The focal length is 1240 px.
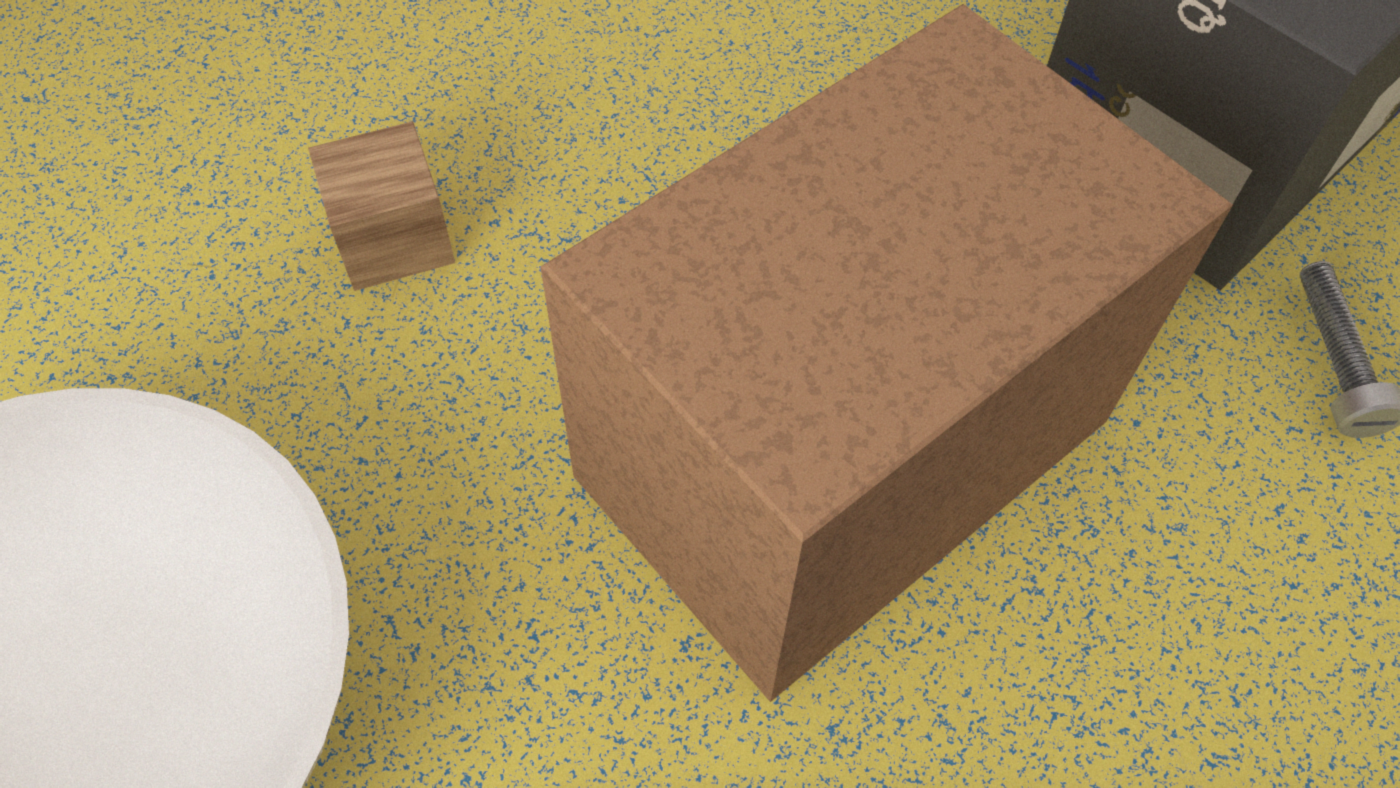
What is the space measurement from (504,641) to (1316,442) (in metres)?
0.194

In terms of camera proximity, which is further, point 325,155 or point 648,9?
point 648,9

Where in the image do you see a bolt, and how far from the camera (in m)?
(1349, 360), 0.295 m

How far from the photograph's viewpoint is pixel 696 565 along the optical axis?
9.68 inches

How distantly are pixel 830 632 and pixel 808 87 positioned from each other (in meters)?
0.169

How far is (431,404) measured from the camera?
0.974 ft

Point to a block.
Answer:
(382, 205)

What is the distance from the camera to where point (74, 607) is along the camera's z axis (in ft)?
0.869

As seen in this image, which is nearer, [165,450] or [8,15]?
[165,450]

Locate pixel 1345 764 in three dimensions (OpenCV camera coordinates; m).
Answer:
(0.132, 0.076, 0.255)

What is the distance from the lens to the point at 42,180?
13.04 inches

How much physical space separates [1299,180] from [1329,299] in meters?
0.032

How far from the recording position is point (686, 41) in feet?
1.187

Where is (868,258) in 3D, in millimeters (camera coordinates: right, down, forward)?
(30, -24, 219)

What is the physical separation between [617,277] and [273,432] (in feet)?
0.388

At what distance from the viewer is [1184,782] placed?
0.829 ft

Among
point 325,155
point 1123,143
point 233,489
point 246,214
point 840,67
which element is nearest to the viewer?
point 1123,143

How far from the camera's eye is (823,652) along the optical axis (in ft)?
0.855

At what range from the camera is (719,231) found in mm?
222
